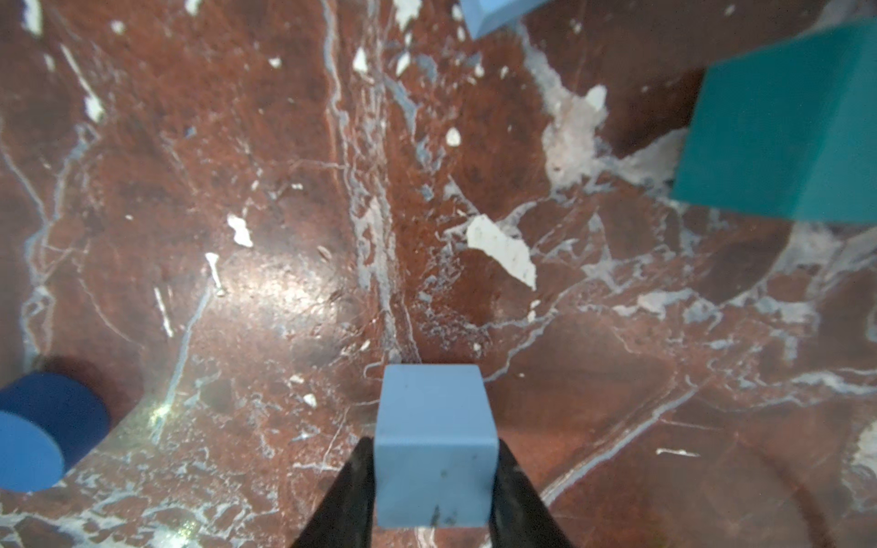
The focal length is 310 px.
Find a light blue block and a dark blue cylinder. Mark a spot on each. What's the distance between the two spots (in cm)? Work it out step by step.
Light blue block: at (436, 442), depth ≈ 7.5 cm
Dark blue cylinder: at (65, 434), depth ≈ 9.2 cm
Offset in the image plane ≈ 11.1 cm
Depth offset = 9.2 - 7.5 = 1.7 cm
Total distance = √(offset in the image plane² + depth offset²) = √(11.1² + 1.7²) = 11.2 cm
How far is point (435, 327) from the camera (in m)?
0.097
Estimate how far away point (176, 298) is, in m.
0.091
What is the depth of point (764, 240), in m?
0.091
